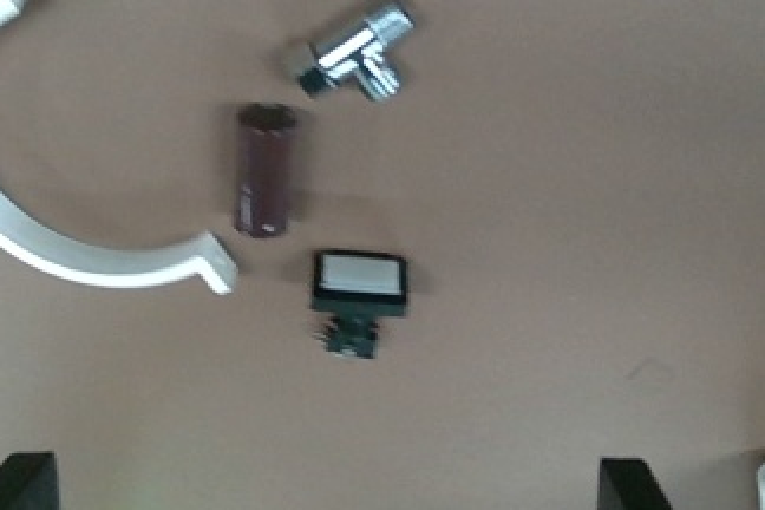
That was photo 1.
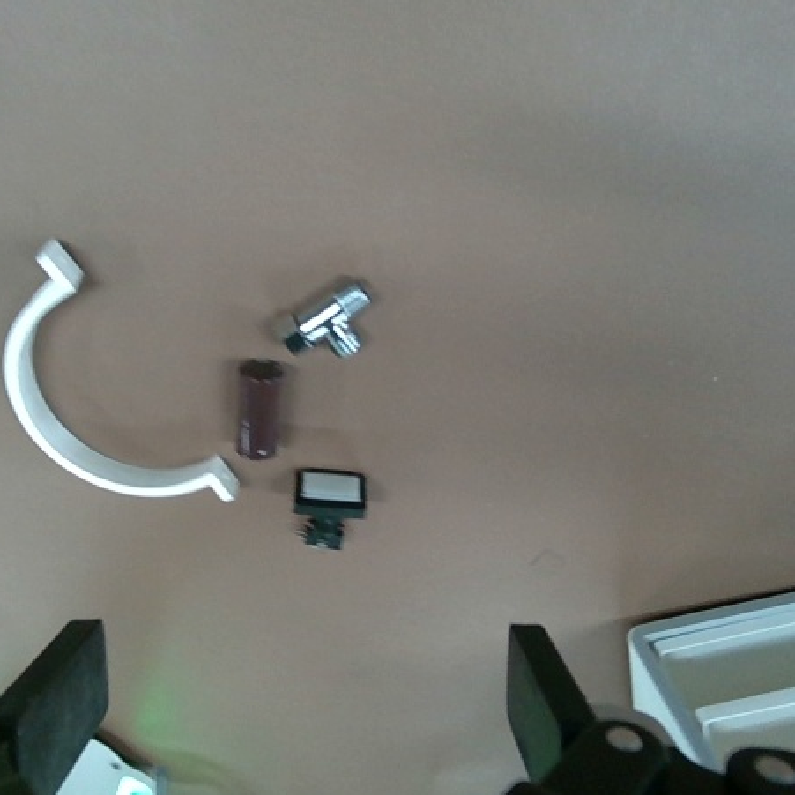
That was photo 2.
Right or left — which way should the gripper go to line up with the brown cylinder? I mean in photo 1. left
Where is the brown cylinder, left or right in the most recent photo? left
